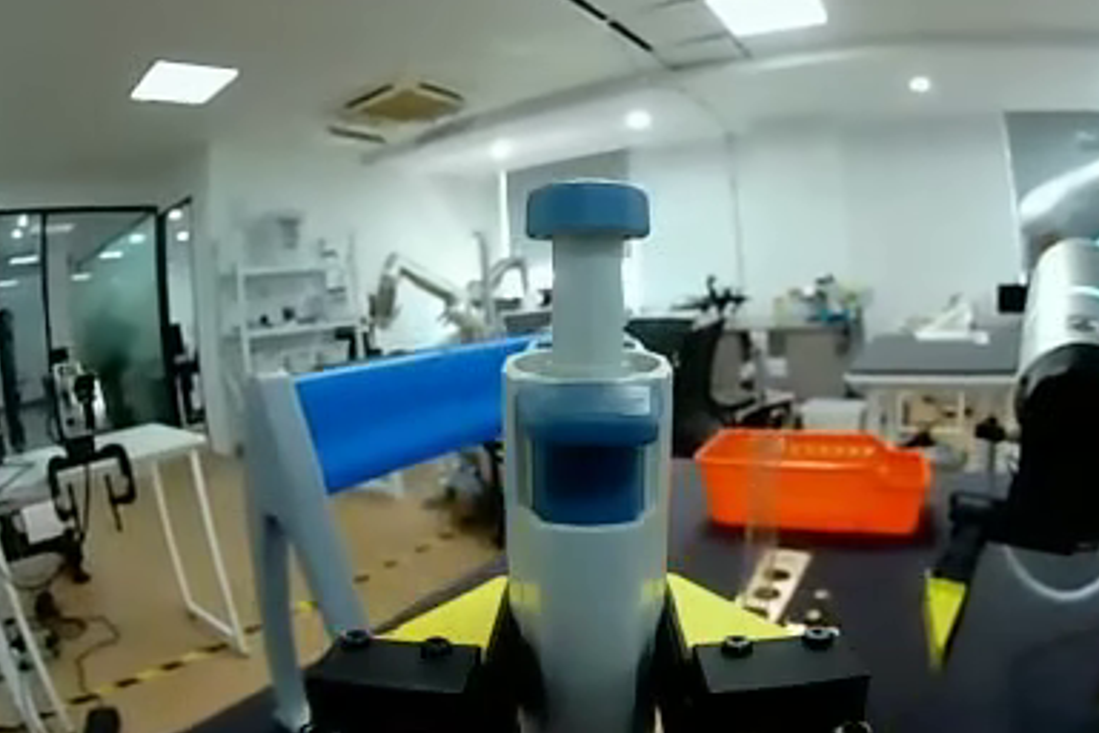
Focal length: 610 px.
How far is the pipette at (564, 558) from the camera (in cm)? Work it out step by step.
Physical span ≈ 2.1 cm
Opposite edges: (508, 558), (665, 558)
Apparent span = 665 - 508 = 157 px
Depth = focal length × physical span / apparent span = 610 × 2.1 / 157 = 8.2 cm
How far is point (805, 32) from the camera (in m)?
3.295
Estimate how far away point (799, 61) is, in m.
3.525
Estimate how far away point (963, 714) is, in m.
0.314
